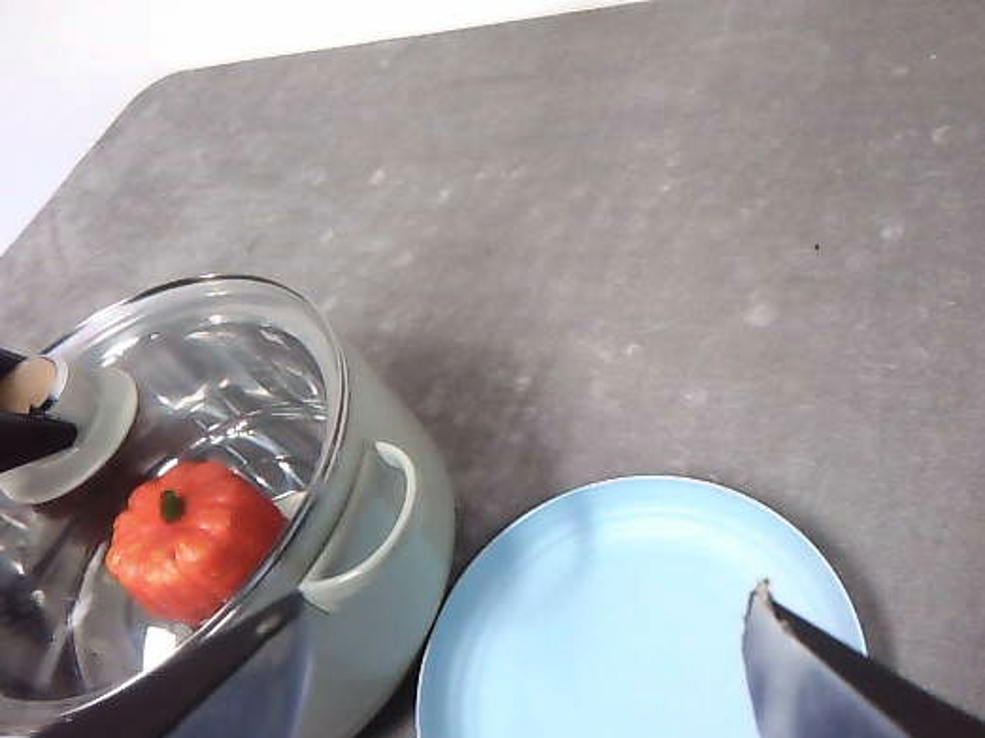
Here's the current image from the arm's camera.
Prompt: Which way must the camera pan, right or left, for the lid to leave the frame without ever passing the middle?
[1] left
[2] right
Response: [2] right

Prompt: Does a push to the right in the image carry the lid away from or toward the orange pumpkin?
[1] toward
[2] away from
Response: [1] toward

